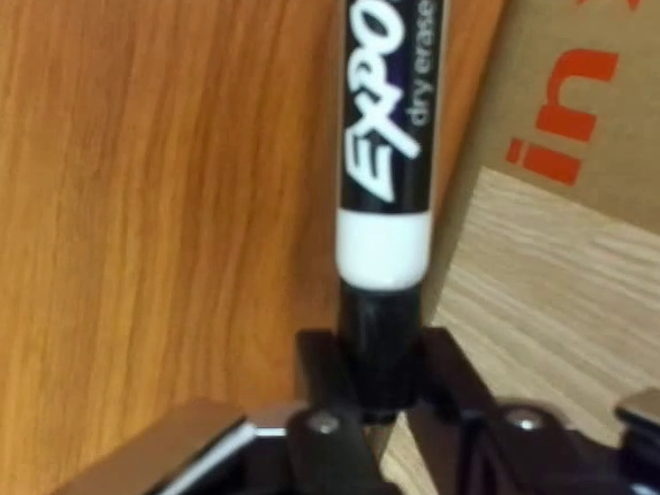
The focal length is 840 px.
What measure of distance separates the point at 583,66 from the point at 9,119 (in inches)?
5.44

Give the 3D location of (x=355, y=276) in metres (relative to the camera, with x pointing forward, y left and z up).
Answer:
(0.154, -0.004, -0.005)

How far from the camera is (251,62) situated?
216 mm

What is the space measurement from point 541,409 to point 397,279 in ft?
0.109

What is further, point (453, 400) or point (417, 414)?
point (417, 414)

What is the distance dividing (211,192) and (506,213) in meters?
0.078

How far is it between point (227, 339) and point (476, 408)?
0.115 metres

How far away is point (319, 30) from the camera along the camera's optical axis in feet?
0.718

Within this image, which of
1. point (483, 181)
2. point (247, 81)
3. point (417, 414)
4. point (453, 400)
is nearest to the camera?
point (453, 400)

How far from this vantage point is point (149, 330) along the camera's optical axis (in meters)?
0.230

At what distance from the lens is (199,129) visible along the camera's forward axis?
0.217 meters

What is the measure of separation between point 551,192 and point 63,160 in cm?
12.1

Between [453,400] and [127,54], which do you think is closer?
[453,400]

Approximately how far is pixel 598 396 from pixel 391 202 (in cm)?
7.6

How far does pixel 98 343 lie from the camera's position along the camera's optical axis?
226 mm

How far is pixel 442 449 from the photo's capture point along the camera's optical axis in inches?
5.63

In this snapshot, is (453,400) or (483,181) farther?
(483,181)

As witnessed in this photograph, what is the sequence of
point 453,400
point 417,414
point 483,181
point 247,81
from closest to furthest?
point 453,400 → point 417,414 → point 247,81 → point 483,181

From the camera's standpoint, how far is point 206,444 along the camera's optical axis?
115 millimetres

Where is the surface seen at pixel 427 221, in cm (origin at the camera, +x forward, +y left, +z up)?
(15.4, -1.7, 0.4)

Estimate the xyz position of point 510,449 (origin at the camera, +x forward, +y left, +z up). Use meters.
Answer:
(0.122, -0.025, -0.029)

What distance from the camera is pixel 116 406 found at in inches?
9.19

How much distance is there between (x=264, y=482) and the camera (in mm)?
119
